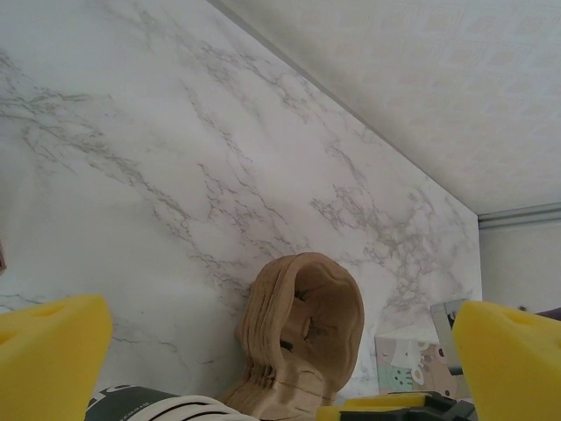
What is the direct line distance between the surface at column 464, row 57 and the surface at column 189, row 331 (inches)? ~17 inches
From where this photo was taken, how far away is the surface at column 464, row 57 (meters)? I'd say 0.42 meters.
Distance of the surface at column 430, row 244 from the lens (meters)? 0.62 meters from the camera.
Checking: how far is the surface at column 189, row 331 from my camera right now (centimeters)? Somewhere near 29 centimeters.
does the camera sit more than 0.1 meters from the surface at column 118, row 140 Yep.
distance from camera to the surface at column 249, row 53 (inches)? Approximately 16 inches.
